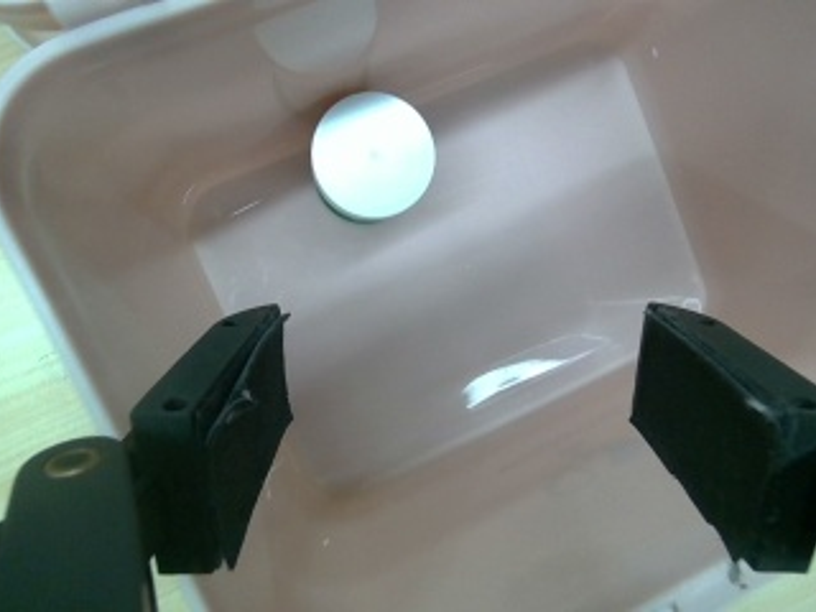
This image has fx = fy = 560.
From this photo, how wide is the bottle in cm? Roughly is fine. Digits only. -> 4
